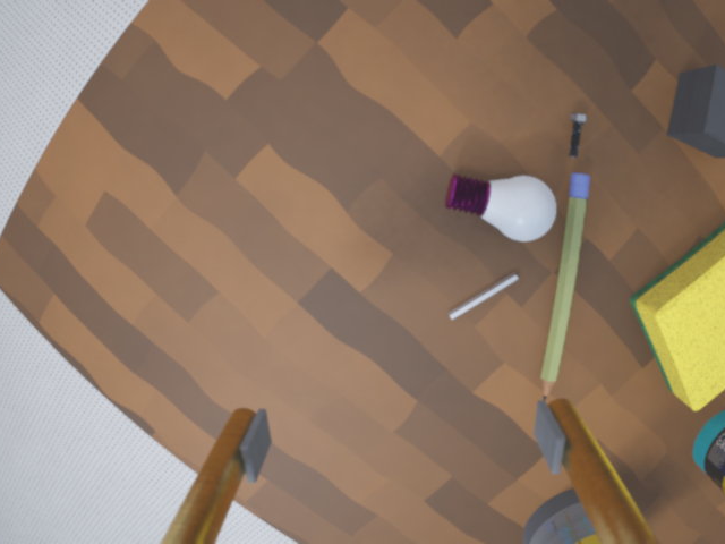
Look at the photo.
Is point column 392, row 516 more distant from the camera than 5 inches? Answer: Yes.
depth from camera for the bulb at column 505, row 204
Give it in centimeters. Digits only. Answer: 20.2
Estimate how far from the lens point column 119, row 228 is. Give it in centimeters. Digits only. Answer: 23.8
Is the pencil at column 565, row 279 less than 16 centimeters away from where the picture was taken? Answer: No.
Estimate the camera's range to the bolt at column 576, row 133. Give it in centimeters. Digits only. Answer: 21.3
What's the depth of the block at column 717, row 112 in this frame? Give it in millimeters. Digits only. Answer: 177
